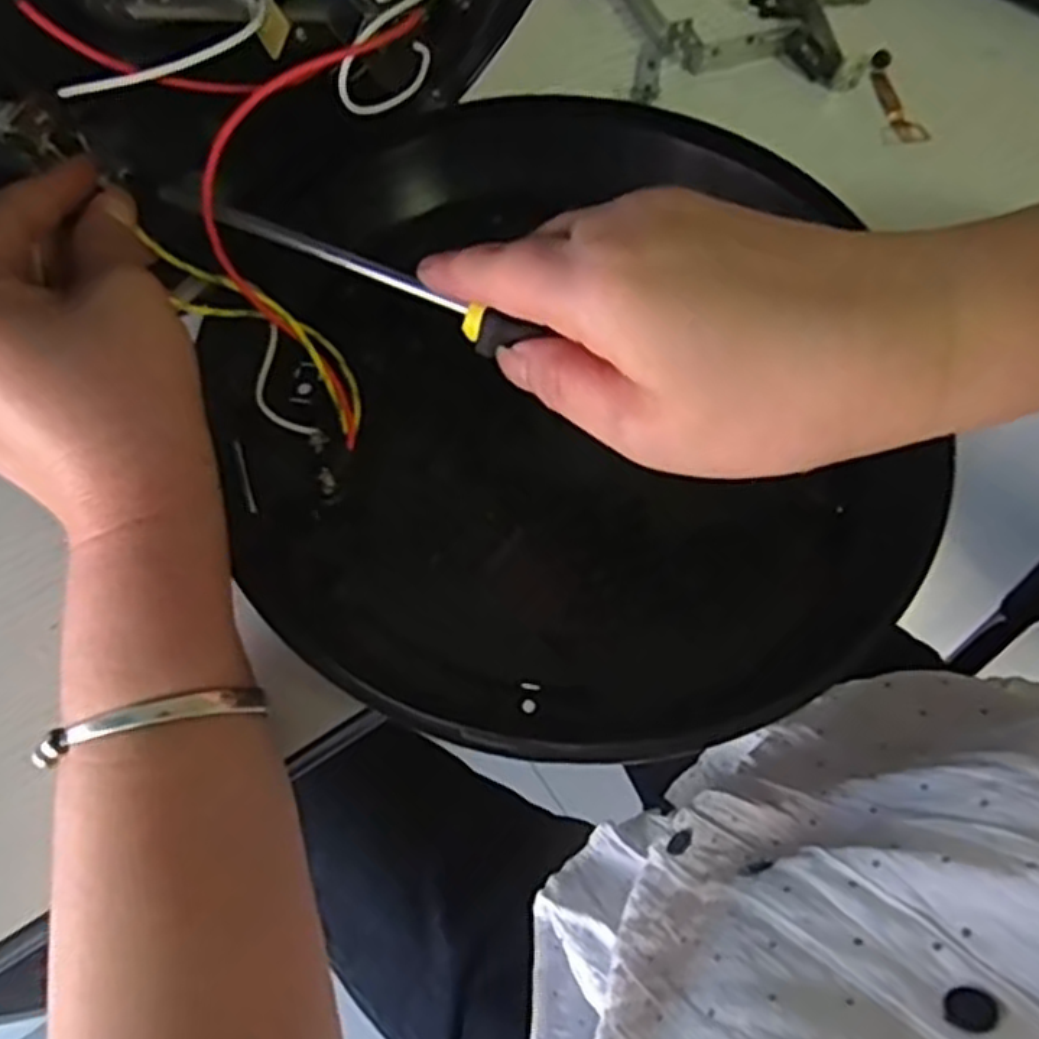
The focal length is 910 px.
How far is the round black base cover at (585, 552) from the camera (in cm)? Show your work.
Opposite edges: (215, 447), (955, 452)
Actual size: about 26.2 cm
Apparent size = sqrt((955 - 215)^2 + (452 - 447)^2) = 740 px
Distance = focal length * actual size / apparent size = 910 * 26.2 / 740 = 32.2 cm
